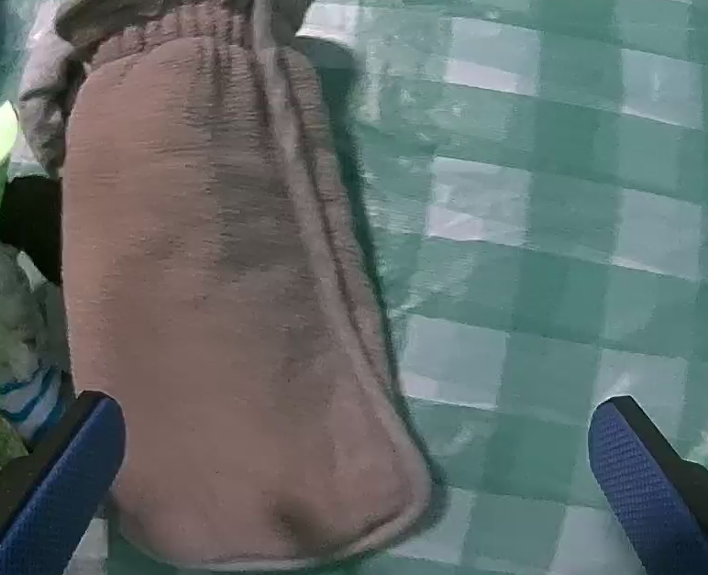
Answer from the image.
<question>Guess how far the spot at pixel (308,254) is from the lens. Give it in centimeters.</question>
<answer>17.3 centimeters.</answer>
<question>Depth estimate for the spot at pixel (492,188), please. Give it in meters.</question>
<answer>0.201 meters.</answer>
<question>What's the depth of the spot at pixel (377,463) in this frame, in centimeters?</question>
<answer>17.6 centimeters.</answer>
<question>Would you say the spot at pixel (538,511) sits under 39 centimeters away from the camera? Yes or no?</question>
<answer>Yes.</answer>
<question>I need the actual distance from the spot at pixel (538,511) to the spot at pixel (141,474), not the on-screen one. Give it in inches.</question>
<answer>5.4 inches.</answer>
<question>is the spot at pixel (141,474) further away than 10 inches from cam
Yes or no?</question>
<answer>No.</answer>
